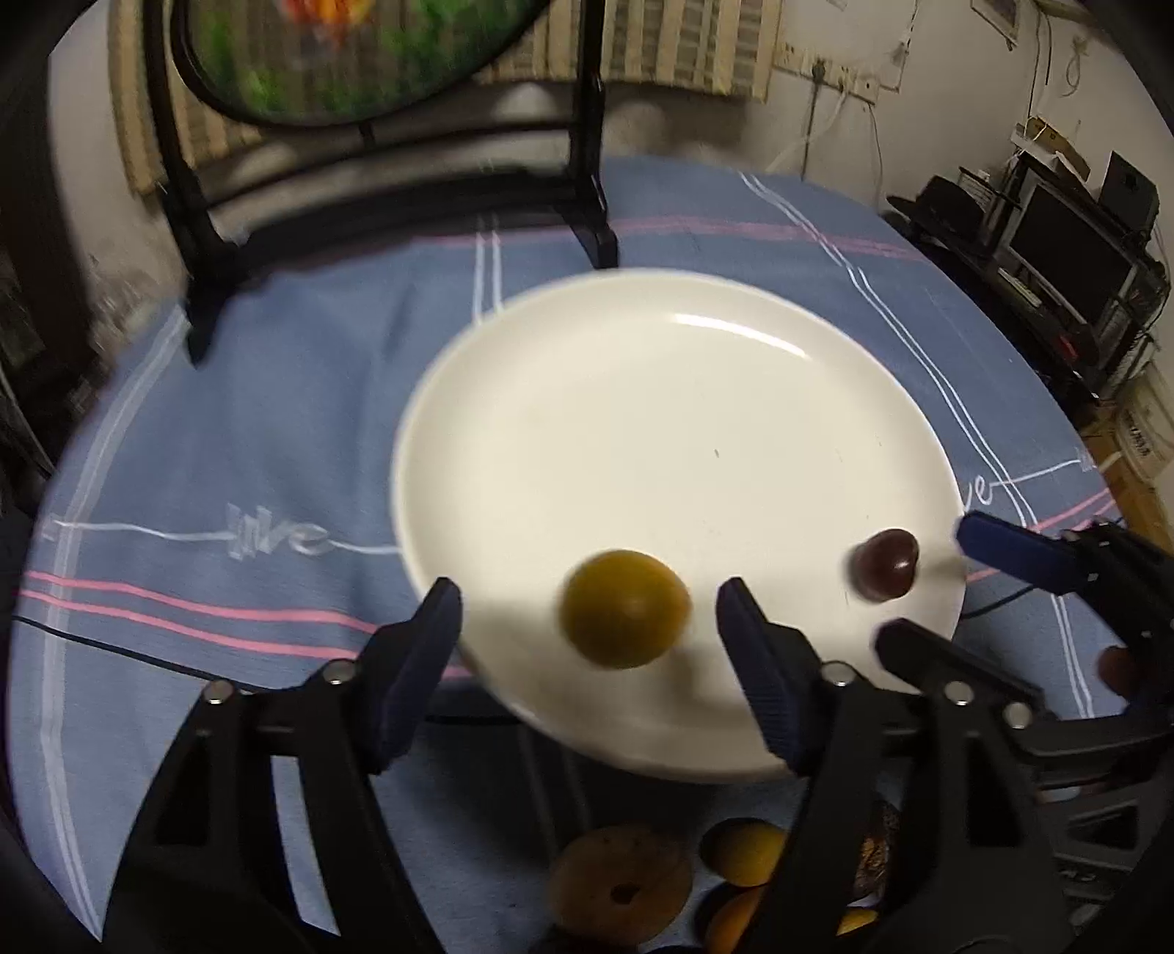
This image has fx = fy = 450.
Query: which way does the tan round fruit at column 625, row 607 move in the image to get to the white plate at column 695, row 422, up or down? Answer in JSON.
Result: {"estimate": "up"}
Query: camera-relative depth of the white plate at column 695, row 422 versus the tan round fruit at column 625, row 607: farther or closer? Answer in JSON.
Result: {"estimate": "farther"}
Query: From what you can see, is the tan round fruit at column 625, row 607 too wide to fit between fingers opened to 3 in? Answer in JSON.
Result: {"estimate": false}
